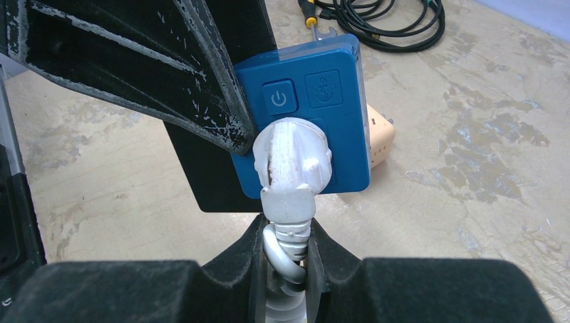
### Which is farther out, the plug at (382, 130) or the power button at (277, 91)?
The plug

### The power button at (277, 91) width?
0.012m

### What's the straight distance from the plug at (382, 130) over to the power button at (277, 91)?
0.202m

